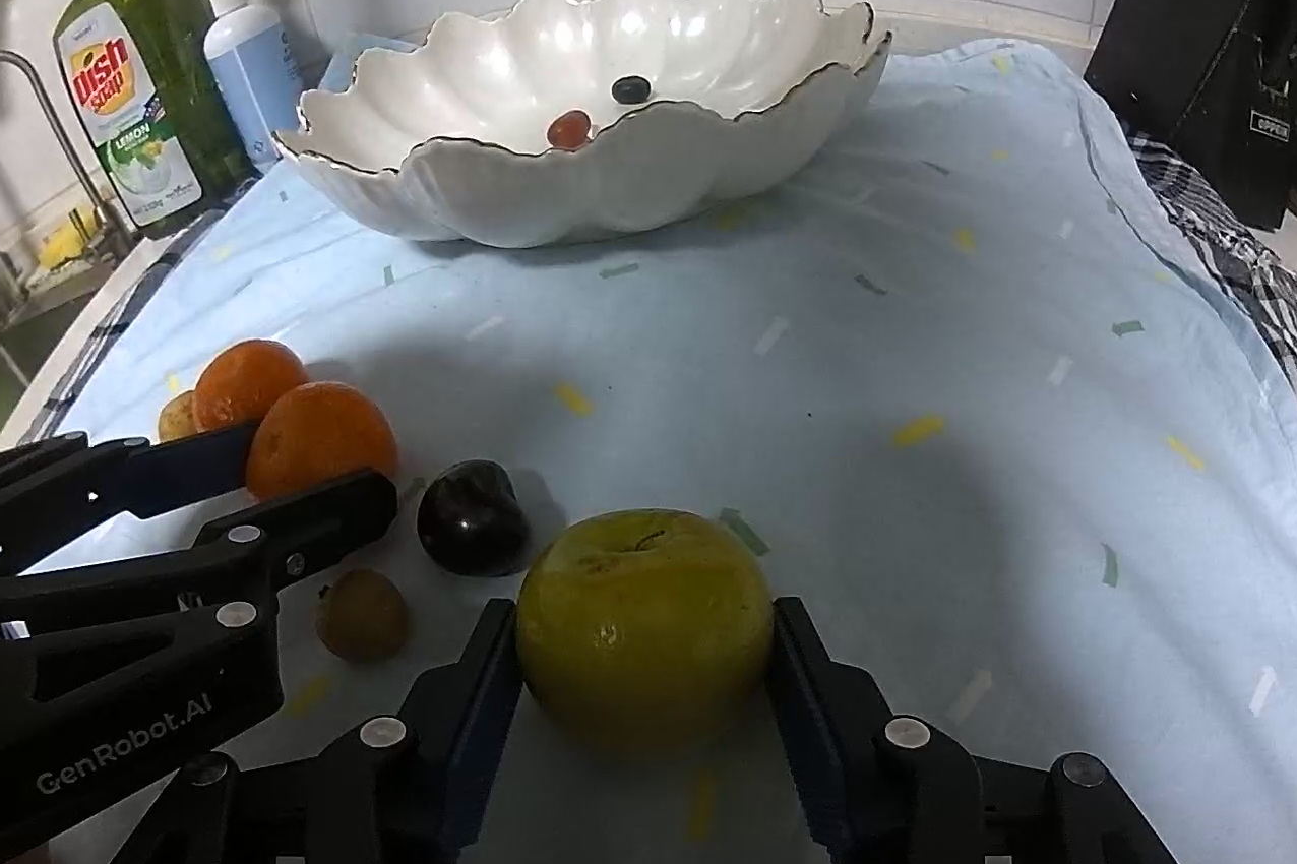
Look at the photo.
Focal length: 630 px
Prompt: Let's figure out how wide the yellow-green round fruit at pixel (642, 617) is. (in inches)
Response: about 1.7 in

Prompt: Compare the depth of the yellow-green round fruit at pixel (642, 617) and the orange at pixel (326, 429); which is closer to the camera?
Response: the yellow-green round fruit

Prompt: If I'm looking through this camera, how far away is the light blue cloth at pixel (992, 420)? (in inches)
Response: about 6.3 in

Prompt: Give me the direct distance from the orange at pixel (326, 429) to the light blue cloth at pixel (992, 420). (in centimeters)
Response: about 18.0 cm

